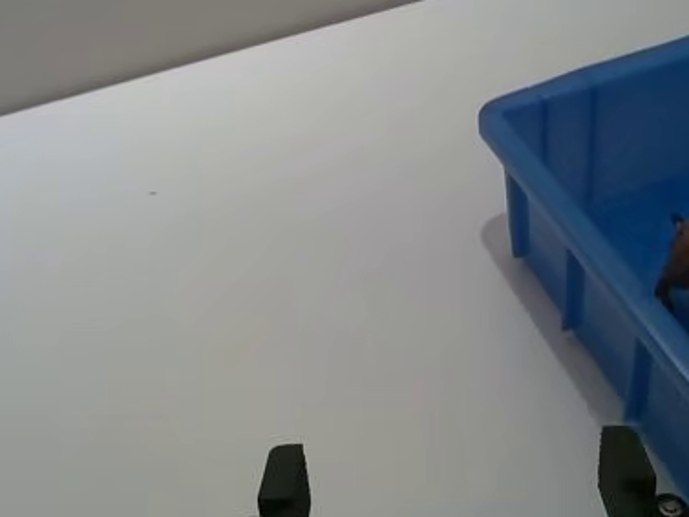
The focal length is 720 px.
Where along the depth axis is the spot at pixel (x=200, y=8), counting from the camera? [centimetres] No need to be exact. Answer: Somewhere near 48 cm.
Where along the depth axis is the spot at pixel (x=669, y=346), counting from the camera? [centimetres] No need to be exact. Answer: Somewhere near 18 cm.
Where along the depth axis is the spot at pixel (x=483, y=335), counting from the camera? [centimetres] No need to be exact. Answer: Somewhere near 29 cm.
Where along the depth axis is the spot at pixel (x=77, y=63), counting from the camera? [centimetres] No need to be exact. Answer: Somewhere near 48 cm.
